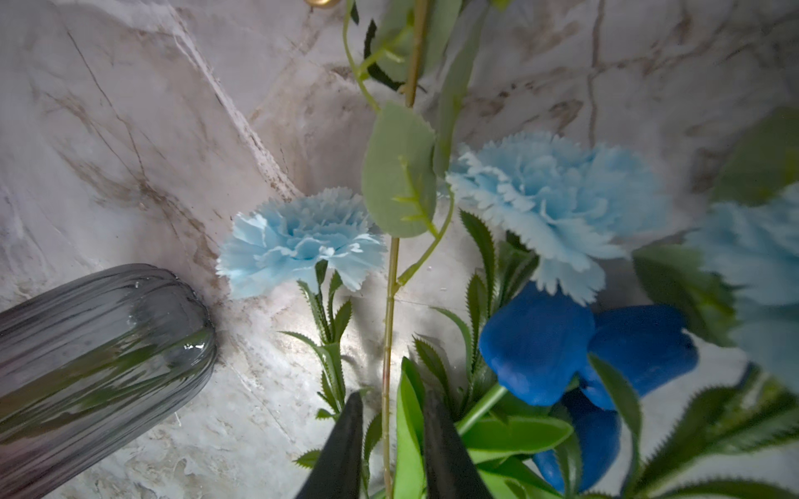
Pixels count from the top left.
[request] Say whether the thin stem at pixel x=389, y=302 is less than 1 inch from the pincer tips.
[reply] no
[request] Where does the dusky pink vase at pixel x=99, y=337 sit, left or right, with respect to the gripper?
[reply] left
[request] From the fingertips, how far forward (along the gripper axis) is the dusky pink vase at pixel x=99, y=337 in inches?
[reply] 2.0 inches
